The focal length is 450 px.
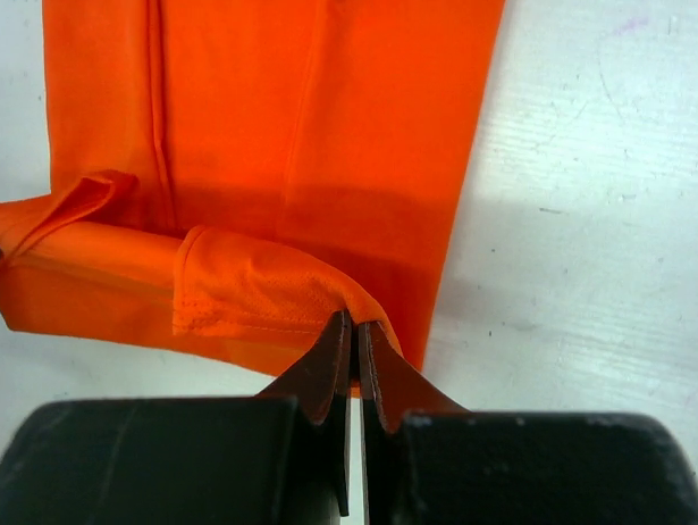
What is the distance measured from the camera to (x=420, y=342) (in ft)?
0.76

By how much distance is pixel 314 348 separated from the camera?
0.356 feet

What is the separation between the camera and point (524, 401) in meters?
0.22

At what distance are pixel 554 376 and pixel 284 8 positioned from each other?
0.755ft

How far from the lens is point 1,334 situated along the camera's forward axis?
1.108 ft

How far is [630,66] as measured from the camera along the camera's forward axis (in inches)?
7.41

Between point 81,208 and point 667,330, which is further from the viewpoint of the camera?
point 81,208

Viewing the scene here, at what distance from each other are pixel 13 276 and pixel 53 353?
10.4 cm

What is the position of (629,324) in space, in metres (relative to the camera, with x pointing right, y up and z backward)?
(0.131, -0.029, -0.203)

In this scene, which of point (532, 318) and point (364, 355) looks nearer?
point (364, 355)

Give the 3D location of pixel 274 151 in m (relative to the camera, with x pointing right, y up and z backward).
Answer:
(-0.040, 0.060, -0.242)

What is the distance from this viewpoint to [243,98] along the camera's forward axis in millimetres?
244

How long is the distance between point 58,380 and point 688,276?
39.5 cm

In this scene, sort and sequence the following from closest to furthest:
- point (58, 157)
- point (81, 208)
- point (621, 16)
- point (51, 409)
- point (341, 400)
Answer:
point (51, 409) → point (341, 400) → point (621, 16) → point (81, 208) → point (58, 157)

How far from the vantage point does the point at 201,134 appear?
0.837 ft

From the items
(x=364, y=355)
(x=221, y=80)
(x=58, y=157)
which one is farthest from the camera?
(x=58, y=157)

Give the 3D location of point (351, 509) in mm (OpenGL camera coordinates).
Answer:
(1, -148, -264)

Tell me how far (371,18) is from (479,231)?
115 millimetres

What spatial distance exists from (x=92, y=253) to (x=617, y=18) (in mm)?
258

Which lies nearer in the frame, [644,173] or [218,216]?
[644,173]

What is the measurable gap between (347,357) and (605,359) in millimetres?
163

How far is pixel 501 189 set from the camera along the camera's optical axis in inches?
8.35

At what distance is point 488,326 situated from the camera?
0.734 feet
